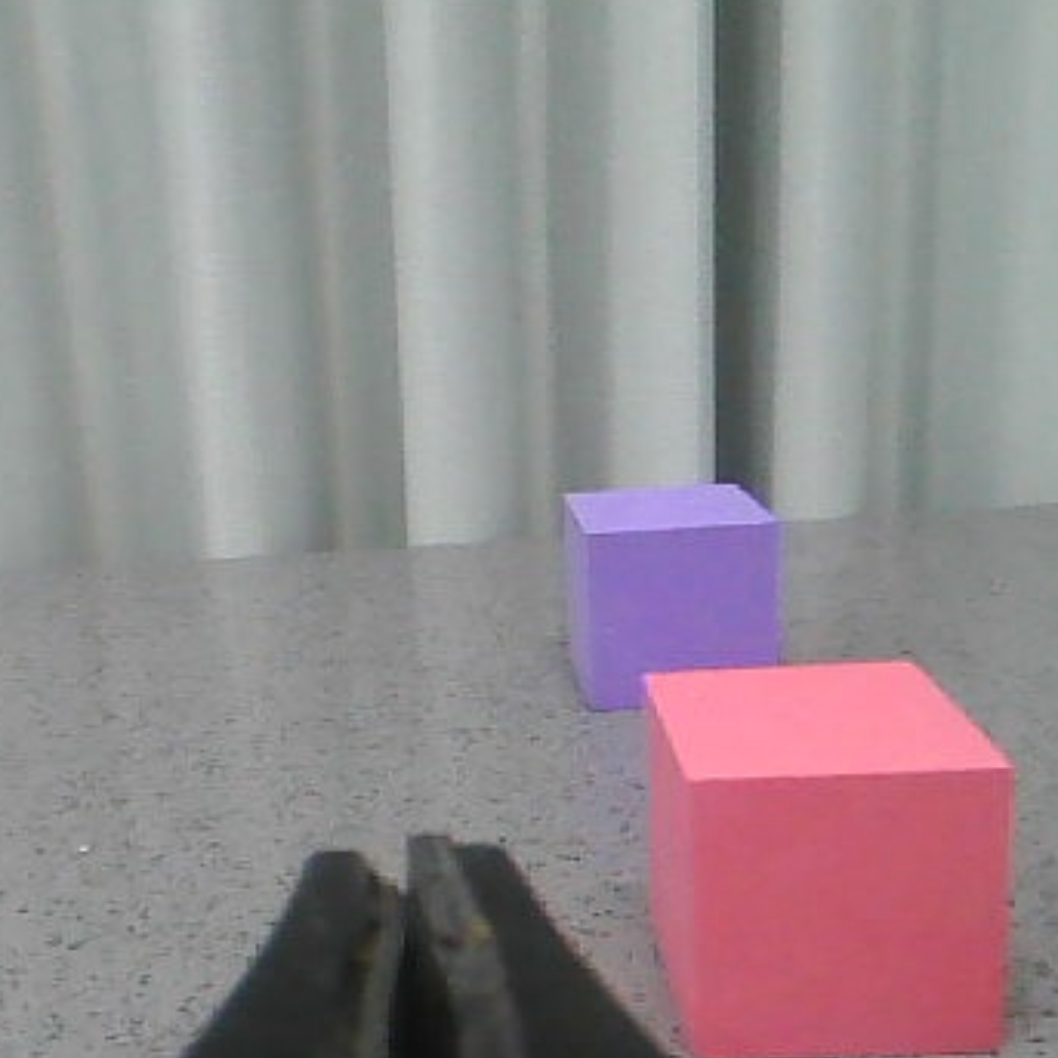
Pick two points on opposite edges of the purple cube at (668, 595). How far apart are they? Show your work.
Physical size ≈ 6.5 cm
Opposite edges: (572, 601), (778, 589)
Apparent size = sqrt((778 - 572)^2 + (601 - 589)^2) = 206 px
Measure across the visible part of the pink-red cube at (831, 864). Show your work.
Physical size ≈ 8.1 cm
Opposite edges: (826, 667), (837, 1056)
Apparent size = sqrt((837 - 826)^2 + (1056 - 667)^2) = 389 px
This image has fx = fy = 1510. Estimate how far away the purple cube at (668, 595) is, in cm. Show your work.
Depth = focal length * physical size / apparent size = 1510 * 6.5 / 206 = 47.6 cm
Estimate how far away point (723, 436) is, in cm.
73.5
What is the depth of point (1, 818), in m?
0.43
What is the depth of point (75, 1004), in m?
0.34
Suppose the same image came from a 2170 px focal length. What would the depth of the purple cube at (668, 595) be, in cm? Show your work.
Depth = focal length * physical size / apparent size = 2170 * 6.5 / 206 = 68.5 cm
